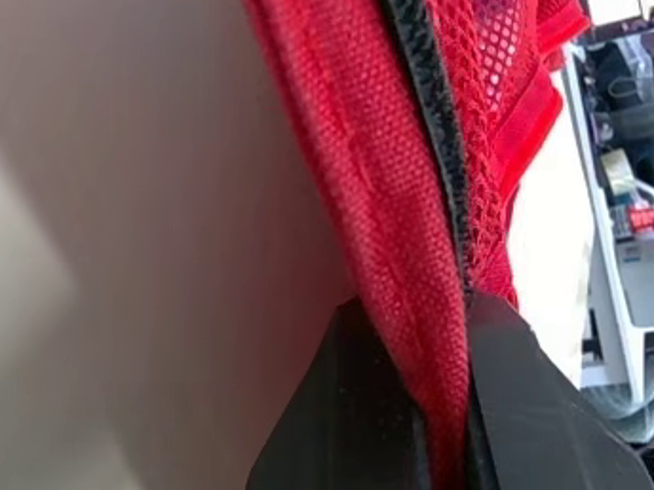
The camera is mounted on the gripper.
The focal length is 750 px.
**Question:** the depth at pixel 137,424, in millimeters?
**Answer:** That's 88 millimeters.

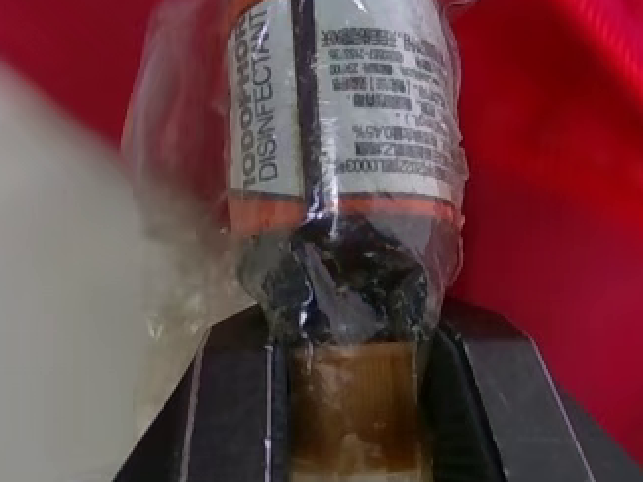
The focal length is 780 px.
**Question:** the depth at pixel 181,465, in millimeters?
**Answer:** That's 63 millimeters.

